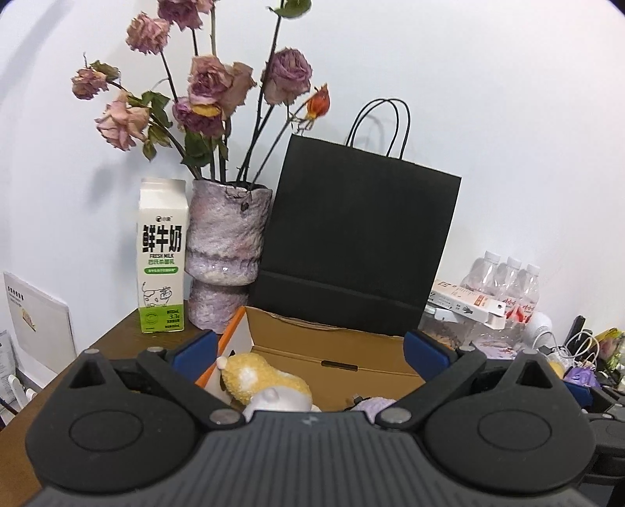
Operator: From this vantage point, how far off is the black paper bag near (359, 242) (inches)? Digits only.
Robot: 16.0
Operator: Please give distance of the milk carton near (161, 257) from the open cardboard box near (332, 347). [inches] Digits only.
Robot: 11.4
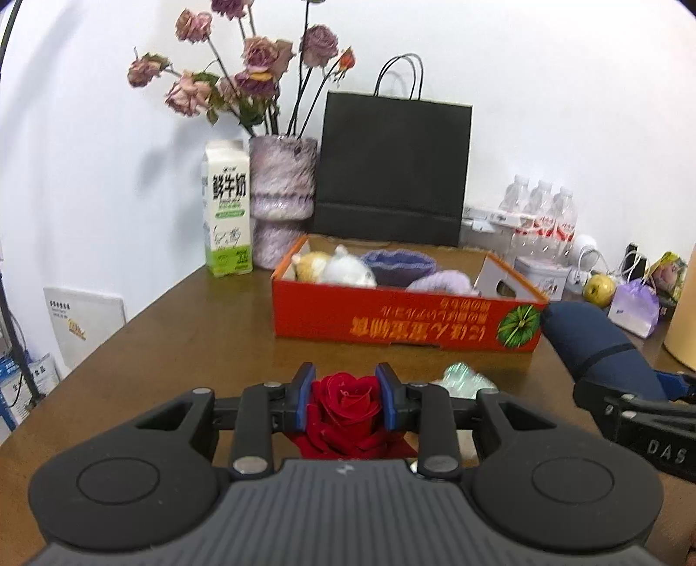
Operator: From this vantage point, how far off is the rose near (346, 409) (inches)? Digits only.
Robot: 4.7
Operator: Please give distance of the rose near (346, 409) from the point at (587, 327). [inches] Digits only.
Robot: 7.2
